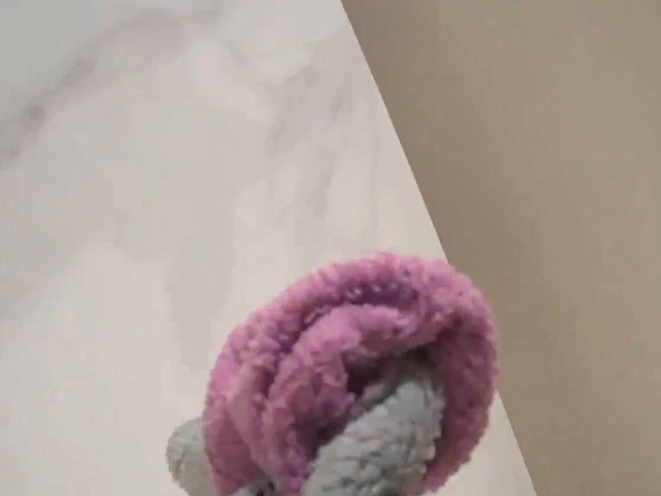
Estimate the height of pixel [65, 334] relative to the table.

0.0cm

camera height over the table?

21.7cm

